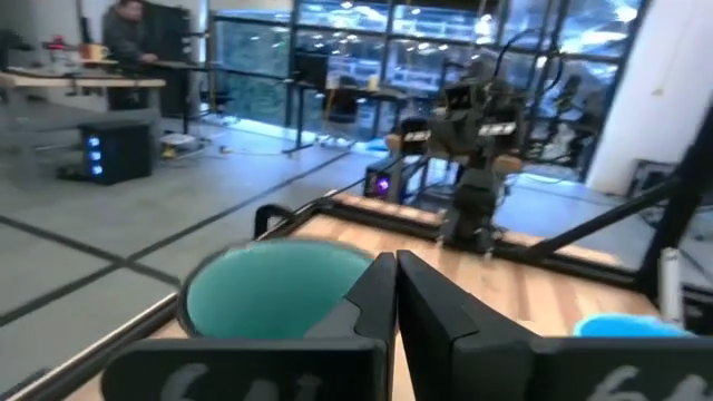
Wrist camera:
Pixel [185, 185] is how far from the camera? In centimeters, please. Approximately 333.9 centimeters.
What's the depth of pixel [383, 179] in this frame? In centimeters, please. Approximately 275.7 centimeters.
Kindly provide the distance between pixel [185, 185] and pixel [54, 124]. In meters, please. Approximately 1.075 meters.
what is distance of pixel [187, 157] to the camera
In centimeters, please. Approximately 415.9 centimeters.
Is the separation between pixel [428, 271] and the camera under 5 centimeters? Nope.
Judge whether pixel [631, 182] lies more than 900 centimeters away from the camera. Nope.
